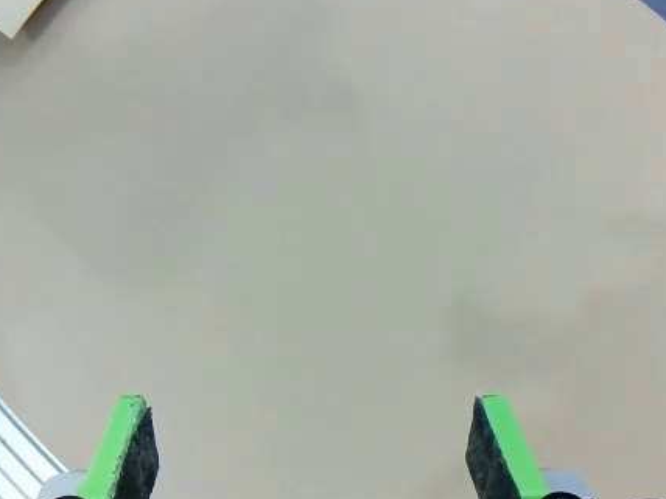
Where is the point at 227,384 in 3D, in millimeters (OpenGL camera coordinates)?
(-74, -94, -381)

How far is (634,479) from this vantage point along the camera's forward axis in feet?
1.158

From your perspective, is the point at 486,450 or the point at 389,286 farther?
the point at 389,286

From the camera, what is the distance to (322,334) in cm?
38.2

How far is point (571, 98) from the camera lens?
399 mm

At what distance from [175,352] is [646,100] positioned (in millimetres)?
416

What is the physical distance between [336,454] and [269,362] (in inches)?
3.11

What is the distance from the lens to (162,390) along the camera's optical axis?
383 mm

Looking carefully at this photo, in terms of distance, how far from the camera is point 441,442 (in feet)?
1.205

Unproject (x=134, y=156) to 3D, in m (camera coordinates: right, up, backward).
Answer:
(-0.150, 0.071, -0.404)

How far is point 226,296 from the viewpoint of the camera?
39.0cm

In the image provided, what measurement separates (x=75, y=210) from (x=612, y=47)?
452mm

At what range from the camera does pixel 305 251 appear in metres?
0.391

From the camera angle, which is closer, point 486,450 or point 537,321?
point 486,450

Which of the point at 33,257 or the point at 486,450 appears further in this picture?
the point at 33,257

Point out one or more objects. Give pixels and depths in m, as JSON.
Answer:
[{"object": "smooth tan table", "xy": [368, 164], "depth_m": 0.398}]

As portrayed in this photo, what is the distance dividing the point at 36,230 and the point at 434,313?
0.313 m

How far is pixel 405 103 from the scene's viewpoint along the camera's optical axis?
0.404 meters
